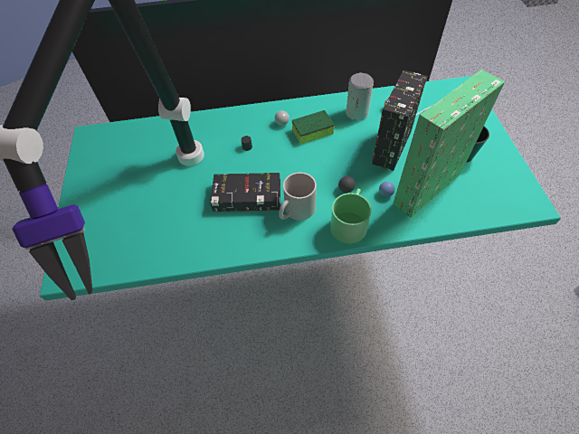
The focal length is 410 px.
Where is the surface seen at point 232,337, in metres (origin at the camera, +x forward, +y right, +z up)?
(1.796, -0.249, -0.531)

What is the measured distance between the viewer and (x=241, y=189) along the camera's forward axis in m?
1.020

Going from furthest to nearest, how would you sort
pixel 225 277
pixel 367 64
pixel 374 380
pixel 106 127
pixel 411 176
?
pixel 225 277, pixel 374 380, pixel 367 64, pixel 106 127, pixel 411 176

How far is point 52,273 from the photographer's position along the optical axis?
680 millimetres

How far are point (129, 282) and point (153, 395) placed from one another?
96.3cm

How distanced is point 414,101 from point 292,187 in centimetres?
35.1

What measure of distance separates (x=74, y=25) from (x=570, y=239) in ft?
7.336

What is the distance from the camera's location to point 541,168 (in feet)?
7.420

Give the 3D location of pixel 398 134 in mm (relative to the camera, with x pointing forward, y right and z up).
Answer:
(980, 262, 199)

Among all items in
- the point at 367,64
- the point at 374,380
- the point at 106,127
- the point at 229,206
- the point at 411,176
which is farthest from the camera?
the point at 374,380

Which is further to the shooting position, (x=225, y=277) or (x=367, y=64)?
(x=225, y=277)

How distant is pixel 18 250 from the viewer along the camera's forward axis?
2090mm

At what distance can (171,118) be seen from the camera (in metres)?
0.991

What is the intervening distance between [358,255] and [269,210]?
1069mm

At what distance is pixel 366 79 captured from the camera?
43.80 inches

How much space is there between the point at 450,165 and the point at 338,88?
76.9 cm

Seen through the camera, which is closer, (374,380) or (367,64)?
(367,64)

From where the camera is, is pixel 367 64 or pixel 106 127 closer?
pixel 106 127

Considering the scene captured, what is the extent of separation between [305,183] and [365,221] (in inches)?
7.32

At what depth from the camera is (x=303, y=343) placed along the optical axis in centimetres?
177.1

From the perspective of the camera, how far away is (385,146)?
3.371 ft

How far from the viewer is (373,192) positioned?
1.050 meters

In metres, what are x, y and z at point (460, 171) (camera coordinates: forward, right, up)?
(1.045, 0.437, 0.117)
